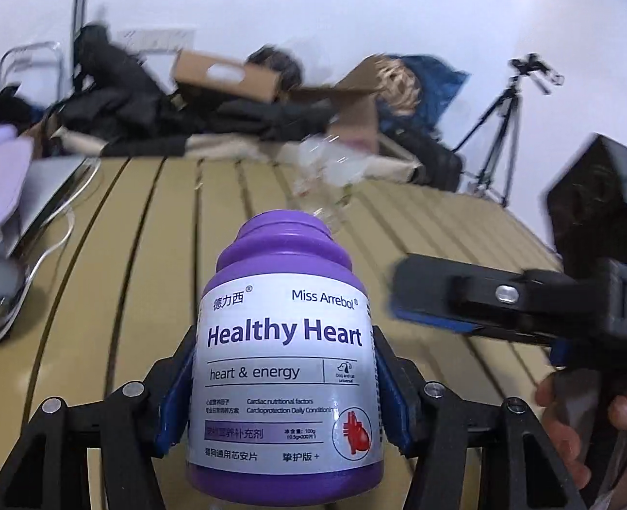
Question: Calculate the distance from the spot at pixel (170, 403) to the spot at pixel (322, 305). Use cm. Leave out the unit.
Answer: 5.2

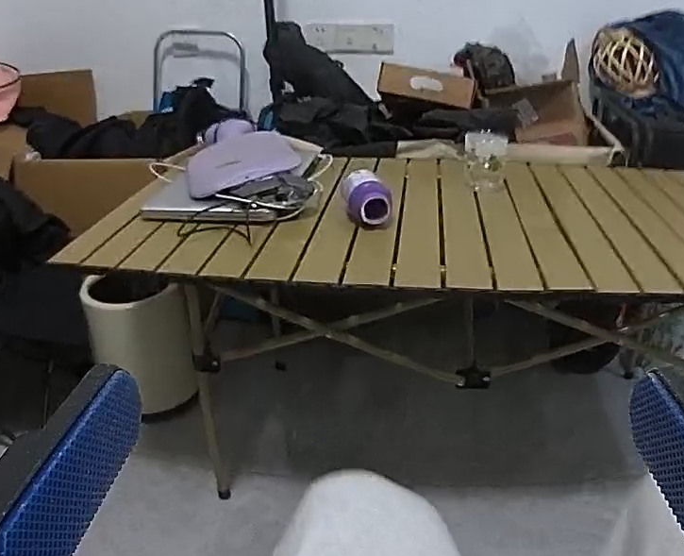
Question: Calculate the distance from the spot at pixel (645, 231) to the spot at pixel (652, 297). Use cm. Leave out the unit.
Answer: 18.9

